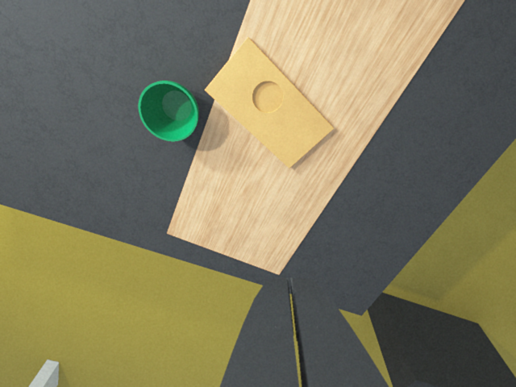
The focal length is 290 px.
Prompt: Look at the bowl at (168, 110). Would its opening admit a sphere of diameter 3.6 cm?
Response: Yep

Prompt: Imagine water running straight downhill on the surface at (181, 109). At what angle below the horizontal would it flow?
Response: 0°

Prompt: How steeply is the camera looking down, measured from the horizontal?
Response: 60°

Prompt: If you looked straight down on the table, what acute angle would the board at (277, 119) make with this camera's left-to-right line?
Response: 43°

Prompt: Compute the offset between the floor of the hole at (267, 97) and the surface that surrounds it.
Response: 0.5 cm

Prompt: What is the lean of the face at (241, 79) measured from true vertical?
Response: 90°

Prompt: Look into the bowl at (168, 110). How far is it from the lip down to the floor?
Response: 4.2 cm

